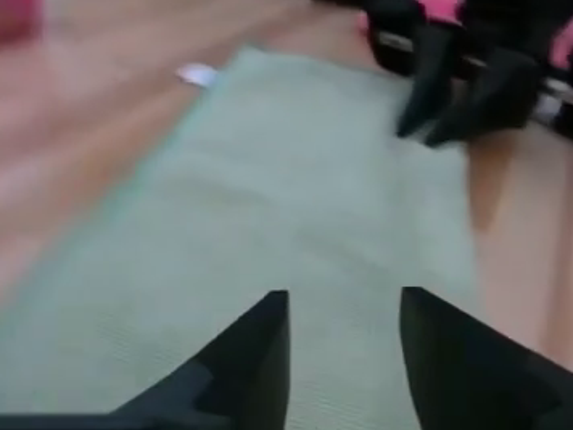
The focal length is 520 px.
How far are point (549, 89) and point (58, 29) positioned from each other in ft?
1.24

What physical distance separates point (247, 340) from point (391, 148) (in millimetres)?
277

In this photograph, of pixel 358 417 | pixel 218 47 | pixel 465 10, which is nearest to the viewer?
pixel 358 417

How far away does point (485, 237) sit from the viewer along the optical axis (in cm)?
27.4

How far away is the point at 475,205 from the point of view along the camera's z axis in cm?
29.8

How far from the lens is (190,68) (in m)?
0.40

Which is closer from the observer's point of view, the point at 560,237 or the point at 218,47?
the point at 560,237

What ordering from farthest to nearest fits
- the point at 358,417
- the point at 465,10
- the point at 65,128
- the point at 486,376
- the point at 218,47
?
1. the point at 218,47
2. the point at 465,10
3. the point at 65,128
4. the point at 358,417
5. the point at 486,376

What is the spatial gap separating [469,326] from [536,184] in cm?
27.8

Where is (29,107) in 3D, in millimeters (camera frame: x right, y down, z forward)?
(-158, -66, 322)

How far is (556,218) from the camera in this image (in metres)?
0.30

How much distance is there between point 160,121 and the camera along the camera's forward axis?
1.079 feet

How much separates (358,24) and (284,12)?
80mm

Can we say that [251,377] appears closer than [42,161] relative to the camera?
Yes

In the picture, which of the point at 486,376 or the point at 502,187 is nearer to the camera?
the point at 486,376

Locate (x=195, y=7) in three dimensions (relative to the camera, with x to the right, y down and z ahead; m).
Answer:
(-0.092, -0.210, 0.529)

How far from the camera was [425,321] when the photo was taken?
0.09m

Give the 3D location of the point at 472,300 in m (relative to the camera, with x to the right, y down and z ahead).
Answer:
(0.084, 0.038, 0.233)

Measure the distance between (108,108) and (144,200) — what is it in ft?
0.34

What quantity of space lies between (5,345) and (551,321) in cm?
22.2

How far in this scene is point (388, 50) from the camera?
0.42 meters

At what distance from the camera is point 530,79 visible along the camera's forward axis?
0.33 m

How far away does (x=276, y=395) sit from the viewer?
0.273 ft
